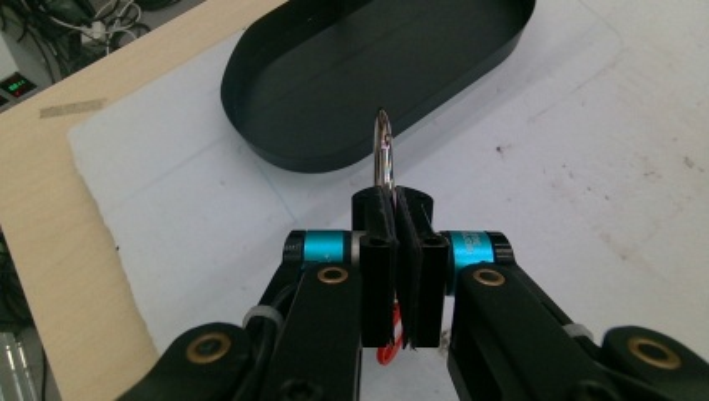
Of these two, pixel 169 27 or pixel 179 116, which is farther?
pixel 169 27

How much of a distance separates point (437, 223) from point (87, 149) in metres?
0.31

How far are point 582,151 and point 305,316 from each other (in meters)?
0.31

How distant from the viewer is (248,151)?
12.34 inches

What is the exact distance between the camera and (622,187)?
28.2 cm

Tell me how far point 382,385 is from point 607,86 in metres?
0.31

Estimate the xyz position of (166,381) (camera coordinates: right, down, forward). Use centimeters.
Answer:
(-2.6, 2.5, 5.0)

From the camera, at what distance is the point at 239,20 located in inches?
15.08

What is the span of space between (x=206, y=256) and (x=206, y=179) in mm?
66

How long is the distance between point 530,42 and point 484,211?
0.564ft

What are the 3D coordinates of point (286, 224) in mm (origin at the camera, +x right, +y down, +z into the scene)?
(-54, 19, 290)

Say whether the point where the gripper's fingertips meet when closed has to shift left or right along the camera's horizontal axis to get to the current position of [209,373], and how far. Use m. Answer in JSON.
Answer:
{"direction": "left", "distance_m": 0.030}

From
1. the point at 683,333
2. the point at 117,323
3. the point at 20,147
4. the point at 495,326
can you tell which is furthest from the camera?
the point at 20,147

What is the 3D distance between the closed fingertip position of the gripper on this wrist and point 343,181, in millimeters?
188

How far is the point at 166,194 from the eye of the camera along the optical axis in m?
0.30

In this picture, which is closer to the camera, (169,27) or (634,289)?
(634,289)

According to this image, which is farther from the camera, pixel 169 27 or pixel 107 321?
pixel 169 27

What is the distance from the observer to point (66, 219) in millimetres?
324

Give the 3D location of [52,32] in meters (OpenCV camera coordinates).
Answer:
(-0.990, -0.552, 1.182)

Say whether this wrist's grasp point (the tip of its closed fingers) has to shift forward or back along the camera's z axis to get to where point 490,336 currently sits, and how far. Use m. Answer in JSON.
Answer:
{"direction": "back", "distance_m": 0.054}

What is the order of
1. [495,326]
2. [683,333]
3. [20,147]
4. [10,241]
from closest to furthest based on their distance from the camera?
[495,326]
[683,333]
[10,241]
[20,147]

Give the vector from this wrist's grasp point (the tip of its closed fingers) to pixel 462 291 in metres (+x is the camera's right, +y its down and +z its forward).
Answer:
(0.012, 0.011, -0.041)

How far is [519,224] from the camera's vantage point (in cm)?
27.8

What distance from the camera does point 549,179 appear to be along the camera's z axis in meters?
0.29

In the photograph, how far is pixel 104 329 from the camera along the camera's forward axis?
28.9 cm

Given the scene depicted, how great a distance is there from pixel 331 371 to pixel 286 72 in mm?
324

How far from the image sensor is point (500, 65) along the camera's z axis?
325mm
